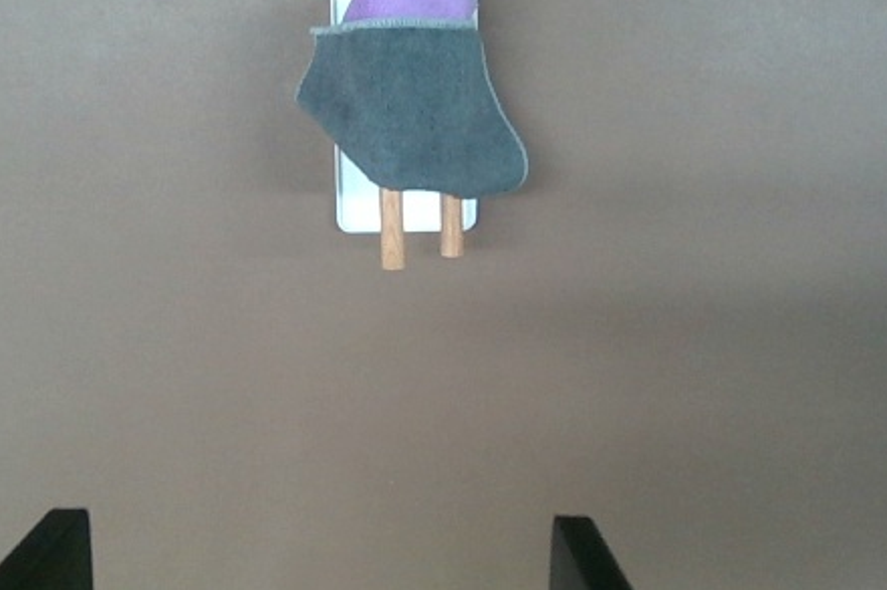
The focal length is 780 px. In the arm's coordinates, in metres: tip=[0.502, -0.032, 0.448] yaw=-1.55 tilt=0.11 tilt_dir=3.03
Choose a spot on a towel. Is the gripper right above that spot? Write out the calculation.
Towel: pixel (412, 115)
Where the gripper would land: (367, 233)
Offset right in the image ≈ 0.031 m
Offset up in the image ≈ 0.089 m
Image right, in the arm's axes = (cos(yaw), sin(yaw)) = (cos(-1.55), sin(-1.55)) = (0.021, -1.000)
Image up, in the arm's axes = (-sin(yaw), cos(yaw)) = (1.000, 0.021)
Move = offset right × image right + offset up × image up = 0.031 × (0.021, -1.000) + 0.089 × (1.000, 0.021) = (0.090, -0.029) m
New position = tip + move = (0.502, -0.032) + (0.090, -0.029) = (0.592, -0.061) m
Distance to move = √(0.090² + (-0.029)²) = 0.095 m
Lined up (within 0.02 m)? 0.095 ≥ 0.02, so no
